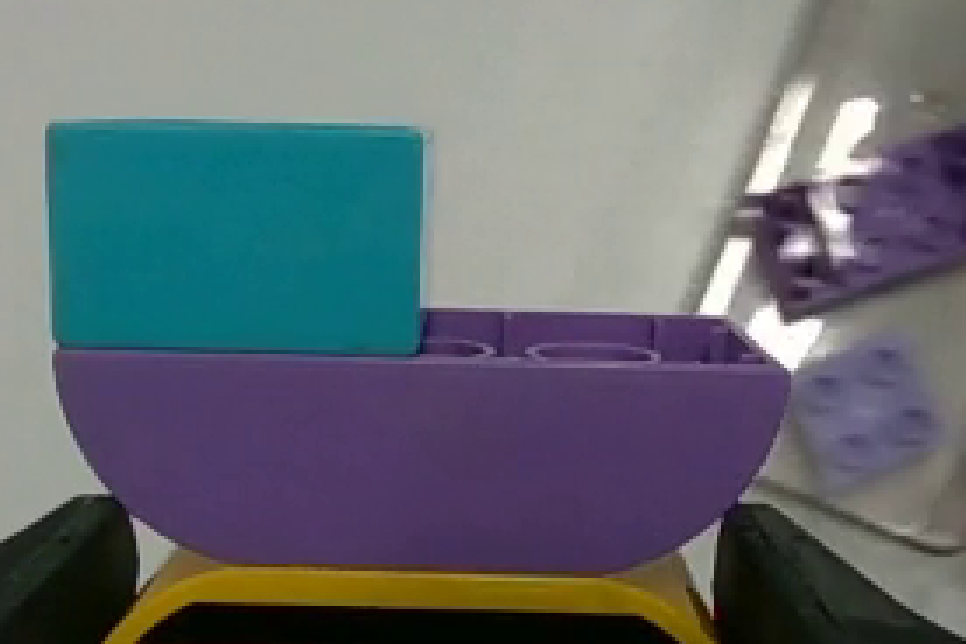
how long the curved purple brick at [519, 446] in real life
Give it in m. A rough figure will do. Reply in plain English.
It measures roughly 0.06m.
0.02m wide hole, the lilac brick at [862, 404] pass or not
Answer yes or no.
No
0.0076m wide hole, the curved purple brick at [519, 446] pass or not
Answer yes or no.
No
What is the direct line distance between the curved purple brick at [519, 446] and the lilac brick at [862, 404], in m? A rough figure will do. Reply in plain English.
About 0.24m apart.
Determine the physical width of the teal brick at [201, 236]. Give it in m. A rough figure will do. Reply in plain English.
Approximately 0.02m.
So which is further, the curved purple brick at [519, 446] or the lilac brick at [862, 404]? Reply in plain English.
That would be the lilac brick.
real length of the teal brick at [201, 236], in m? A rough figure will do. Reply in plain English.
It comes to about 0.03m.
